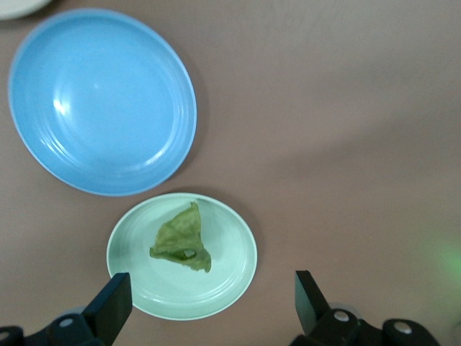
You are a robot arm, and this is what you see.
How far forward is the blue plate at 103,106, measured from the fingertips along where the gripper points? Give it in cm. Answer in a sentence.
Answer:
Moving straight along its axis, the tool tip reaches the level of the blue plate at 103,106 after 17.1 cm.
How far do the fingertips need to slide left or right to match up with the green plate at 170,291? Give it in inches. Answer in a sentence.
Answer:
The TCP must translate sideways to align with the green plate at 170,291, by 3.0 in left.
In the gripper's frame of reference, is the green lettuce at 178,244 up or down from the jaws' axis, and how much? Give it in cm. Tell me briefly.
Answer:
Move the gripper 4.0 cm down.
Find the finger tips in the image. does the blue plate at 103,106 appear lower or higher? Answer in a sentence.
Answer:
In the image, the blue plate at 103,106 appears higher than the finger tips.
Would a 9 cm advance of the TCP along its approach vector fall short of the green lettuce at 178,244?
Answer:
yes
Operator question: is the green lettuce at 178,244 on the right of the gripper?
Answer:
no
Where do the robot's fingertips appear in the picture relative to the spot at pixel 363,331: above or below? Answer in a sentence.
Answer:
In the picture, the robot's fingertips are above the spot at pixel 363,331.
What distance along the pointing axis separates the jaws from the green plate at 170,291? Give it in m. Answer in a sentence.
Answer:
The approach depth from the fingertips to the green plate at 170,291 is about 0.225 m.
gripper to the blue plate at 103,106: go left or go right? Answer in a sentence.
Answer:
To line up with the blue plate at 103,106, the gripper must shift left.
